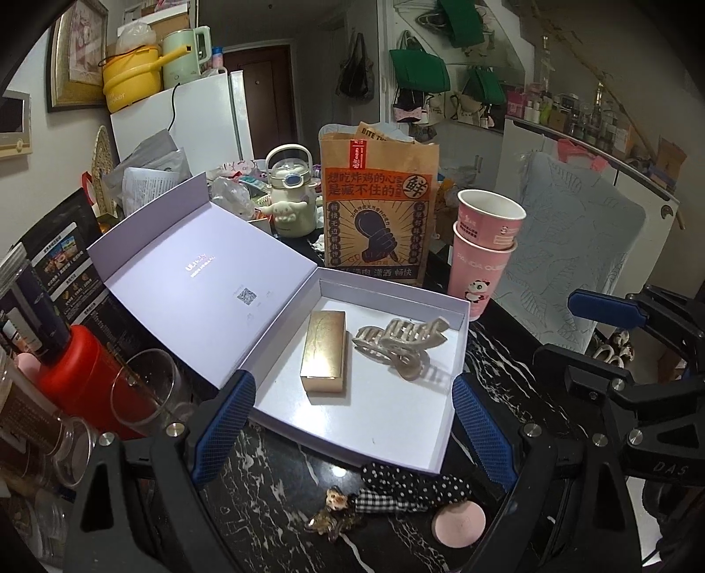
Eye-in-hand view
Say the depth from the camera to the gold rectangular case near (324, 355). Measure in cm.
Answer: about 29.4 cm
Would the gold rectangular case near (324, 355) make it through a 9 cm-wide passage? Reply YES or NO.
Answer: YES
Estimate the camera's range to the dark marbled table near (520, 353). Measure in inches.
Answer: about 12.9 in
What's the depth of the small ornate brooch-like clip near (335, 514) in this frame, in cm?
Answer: about 18.0 cm
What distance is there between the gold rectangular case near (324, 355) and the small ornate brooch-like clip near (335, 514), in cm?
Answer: about 16.9 cm
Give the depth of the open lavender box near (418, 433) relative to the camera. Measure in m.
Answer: about 0.258 m
